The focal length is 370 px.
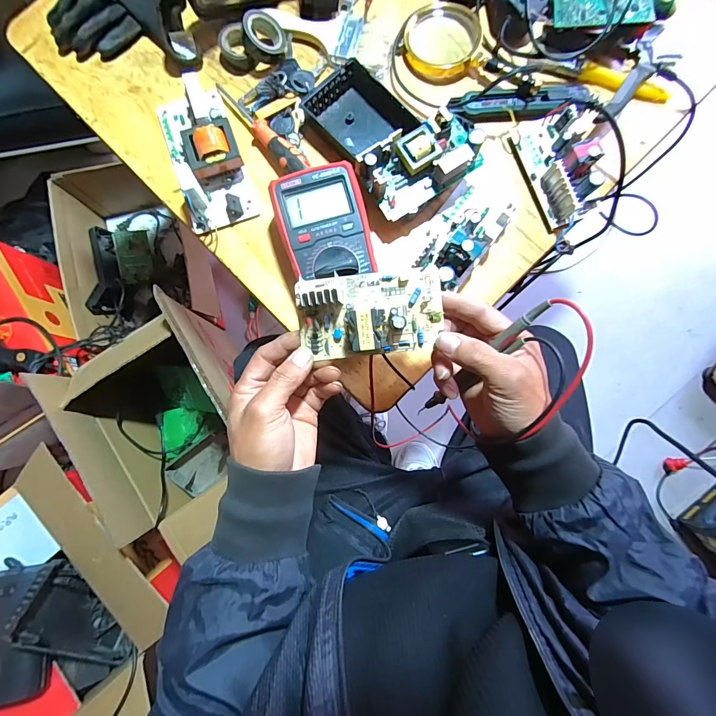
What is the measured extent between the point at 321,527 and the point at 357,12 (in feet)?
2.06

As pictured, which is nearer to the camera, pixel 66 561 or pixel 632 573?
pixel 632 573

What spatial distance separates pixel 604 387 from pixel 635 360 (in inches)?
3.98

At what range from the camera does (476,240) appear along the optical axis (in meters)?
0.38

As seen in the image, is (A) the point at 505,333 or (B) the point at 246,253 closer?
(A) the point at 505,333

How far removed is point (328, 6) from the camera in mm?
423

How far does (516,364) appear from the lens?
287mm

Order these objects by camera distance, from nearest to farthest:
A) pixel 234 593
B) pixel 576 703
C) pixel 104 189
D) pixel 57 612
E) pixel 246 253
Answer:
pixel 576 703 → pixel 234 593 → pixel 246 253 → pixel 57 612 → pixel 104 189

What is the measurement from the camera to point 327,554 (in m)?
0.44

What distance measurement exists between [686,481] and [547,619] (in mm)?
928

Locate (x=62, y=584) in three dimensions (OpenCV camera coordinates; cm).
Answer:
(-51.4, 39.4, 64.0)

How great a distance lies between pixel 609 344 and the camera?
3.237 ft

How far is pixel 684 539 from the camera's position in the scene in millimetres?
902

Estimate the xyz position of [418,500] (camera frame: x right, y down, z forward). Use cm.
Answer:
(8.1, 19.3, 49.8)

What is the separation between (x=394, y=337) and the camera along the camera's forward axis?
318 mm

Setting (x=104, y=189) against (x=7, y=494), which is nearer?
(x=7, y=494)

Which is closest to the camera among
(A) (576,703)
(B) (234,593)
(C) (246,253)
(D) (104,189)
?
(A) (576,703)

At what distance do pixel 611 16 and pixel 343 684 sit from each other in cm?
64.8

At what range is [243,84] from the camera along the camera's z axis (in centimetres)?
44.3

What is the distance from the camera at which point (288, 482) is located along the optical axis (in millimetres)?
291

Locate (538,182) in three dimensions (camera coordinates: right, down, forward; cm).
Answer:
(20.5, -20.0, 41.9)

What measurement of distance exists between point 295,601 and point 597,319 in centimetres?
101.8

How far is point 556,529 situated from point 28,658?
843 mm
